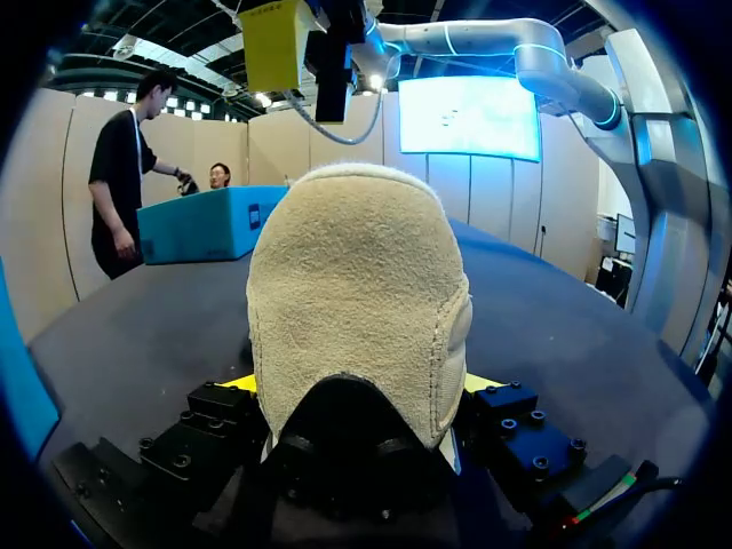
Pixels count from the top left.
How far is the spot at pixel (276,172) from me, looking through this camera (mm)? 2417 mm from the camera.
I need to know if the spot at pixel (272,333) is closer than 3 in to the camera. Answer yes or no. yes
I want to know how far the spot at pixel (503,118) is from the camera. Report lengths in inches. About 46.0 in.
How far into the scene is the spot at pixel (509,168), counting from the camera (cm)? I'd estimate 173.3 cm.
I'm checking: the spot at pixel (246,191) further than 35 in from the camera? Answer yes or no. no
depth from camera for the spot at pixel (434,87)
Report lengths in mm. Depth: 1319 mm.
